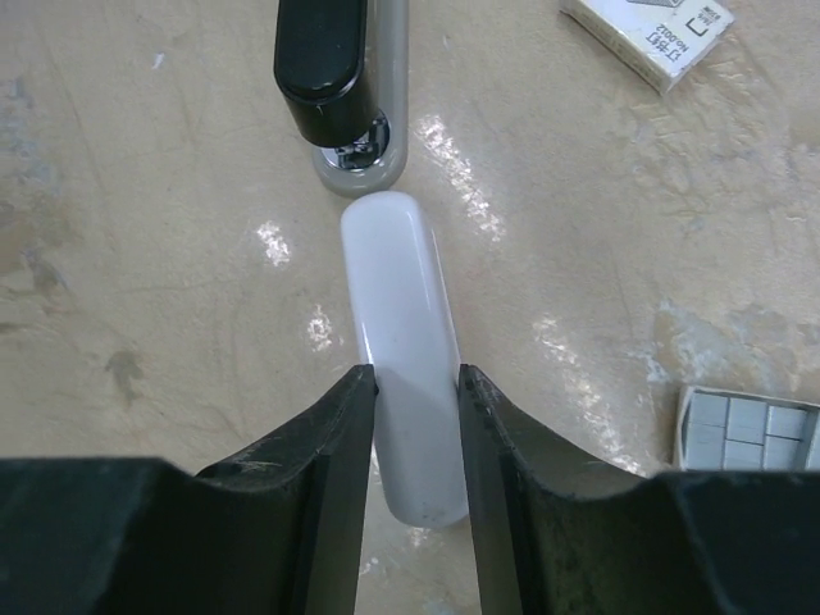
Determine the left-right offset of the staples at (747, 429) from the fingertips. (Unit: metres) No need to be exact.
0.11 m to the right
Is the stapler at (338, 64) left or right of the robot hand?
left
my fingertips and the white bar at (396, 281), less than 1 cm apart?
no
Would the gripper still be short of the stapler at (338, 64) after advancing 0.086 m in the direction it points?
no
